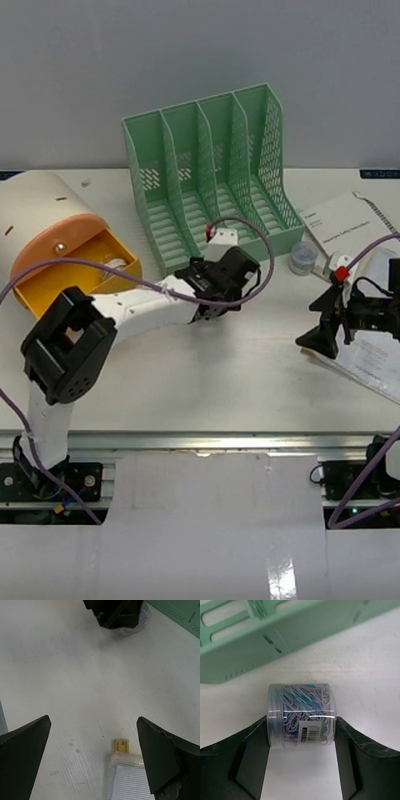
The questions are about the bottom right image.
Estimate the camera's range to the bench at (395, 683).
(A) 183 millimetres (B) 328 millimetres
(A) 183 millimetres
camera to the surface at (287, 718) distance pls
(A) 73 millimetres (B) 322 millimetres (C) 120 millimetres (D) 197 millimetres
(C) 120 millimetres
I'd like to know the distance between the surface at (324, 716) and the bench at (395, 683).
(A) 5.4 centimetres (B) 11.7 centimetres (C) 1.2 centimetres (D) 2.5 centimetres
(B) 11.7 centimetres
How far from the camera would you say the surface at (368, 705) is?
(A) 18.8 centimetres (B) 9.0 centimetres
(A) 18.8 centimetres
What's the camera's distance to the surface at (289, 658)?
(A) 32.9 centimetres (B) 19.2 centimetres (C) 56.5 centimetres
(B) 19.2 centimetres
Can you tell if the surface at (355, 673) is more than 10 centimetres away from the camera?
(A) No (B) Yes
(B) Yes
